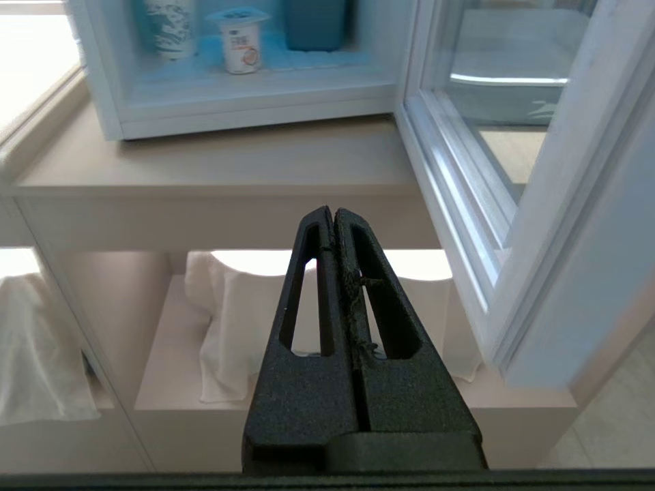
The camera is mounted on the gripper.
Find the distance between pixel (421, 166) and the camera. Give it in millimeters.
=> 423 mm
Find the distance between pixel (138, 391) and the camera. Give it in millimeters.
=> 808 mm
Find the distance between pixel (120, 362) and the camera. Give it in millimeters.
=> 732 mm
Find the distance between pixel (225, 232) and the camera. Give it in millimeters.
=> 508 mm
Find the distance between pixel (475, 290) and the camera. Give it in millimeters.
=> 299 mm
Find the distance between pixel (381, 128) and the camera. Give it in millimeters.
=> 563 mm
